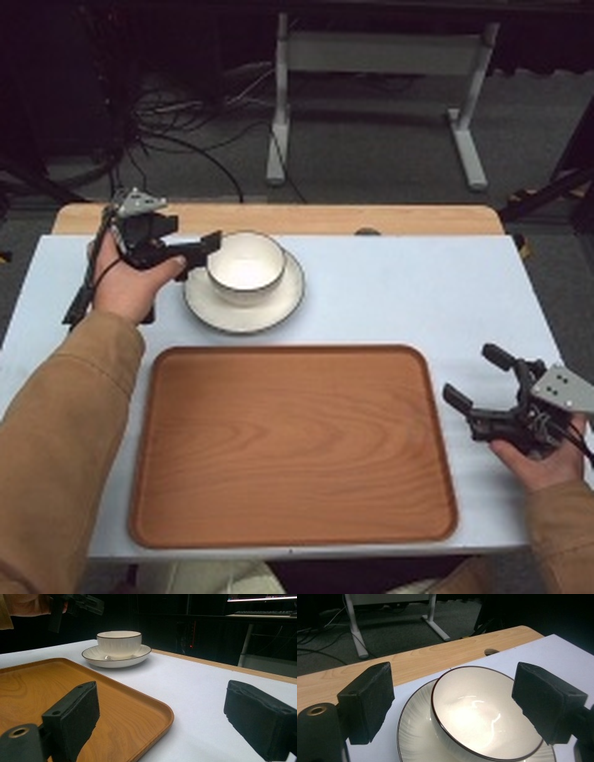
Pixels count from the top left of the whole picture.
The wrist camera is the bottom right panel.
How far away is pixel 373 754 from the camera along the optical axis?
0.591 feet

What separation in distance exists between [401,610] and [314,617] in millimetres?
847

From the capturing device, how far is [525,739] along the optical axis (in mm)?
181

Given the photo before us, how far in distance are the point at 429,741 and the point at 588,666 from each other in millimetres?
433

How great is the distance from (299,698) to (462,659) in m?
0.294

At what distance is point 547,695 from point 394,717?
0.619 ft

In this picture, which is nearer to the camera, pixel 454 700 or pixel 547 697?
pixel 547 697

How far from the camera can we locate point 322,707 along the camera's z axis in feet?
0.221

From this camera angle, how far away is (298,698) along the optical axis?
23.1cm

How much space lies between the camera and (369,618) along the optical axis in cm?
161.7

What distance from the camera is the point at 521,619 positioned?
1.080 metres

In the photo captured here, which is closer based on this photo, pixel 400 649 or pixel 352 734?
pixel 352 734

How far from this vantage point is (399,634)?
150.2 centimetres

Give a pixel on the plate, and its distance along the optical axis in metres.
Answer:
(413, 741), 0.187 metres

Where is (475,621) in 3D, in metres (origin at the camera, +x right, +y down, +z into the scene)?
(0.341, -0.658, 1.935)

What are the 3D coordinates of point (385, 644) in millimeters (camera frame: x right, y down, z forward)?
(-502, -278, 1356)

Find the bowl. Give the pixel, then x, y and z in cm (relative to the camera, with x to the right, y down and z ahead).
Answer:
(482, 718), at (5.1, 5.6, 23.0)

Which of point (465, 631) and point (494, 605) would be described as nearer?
point (494, 605)

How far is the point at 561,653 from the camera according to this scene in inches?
16.93
